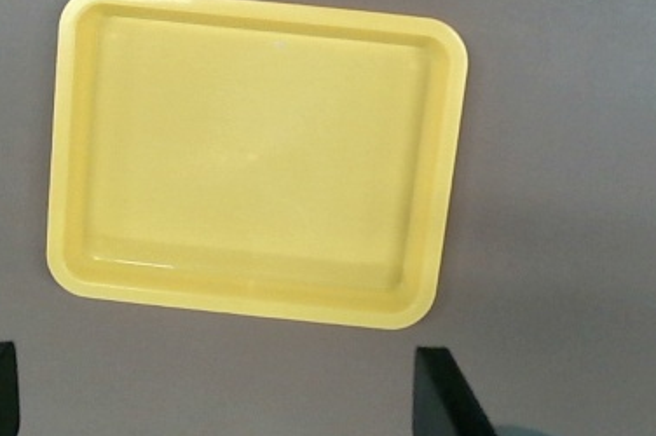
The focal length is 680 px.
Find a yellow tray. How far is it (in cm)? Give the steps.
Position in the image: (253, 159)
Opposite edges: (54, 138), (451, 177)
Apparent size = √((451 − 54)² + (177 − 138)²) = 399 px
True size ≈ 33.5 cm
Depth = focal length × true size / apparent size = 680 × 33.5 / 399 = 57.1 cm
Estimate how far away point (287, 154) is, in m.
0.587
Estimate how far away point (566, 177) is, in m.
0.582
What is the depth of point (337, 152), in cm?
58.5
